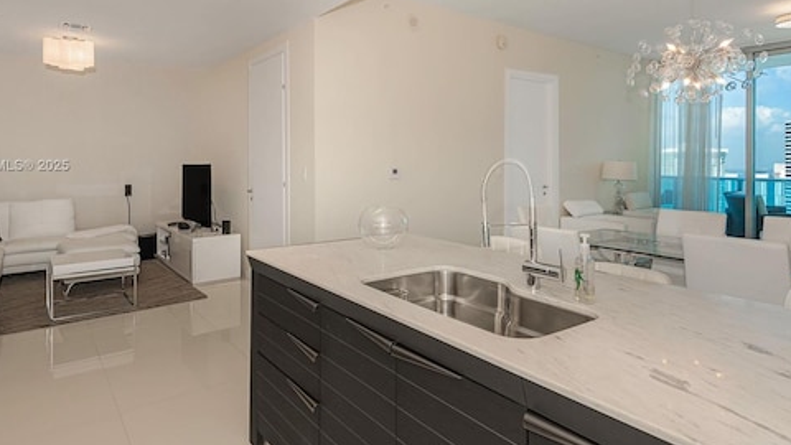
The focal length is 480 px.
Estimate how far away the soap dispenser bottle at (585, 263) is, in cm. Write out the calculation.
Edges: (584, 233), (584, 301)
Physical size ~ 22.1 cm
Apparent size = 301 - 233 = 68 px
Distance = focal length * physical size / apparent size = 480 * 22.1 / 68 = 156.0 cm
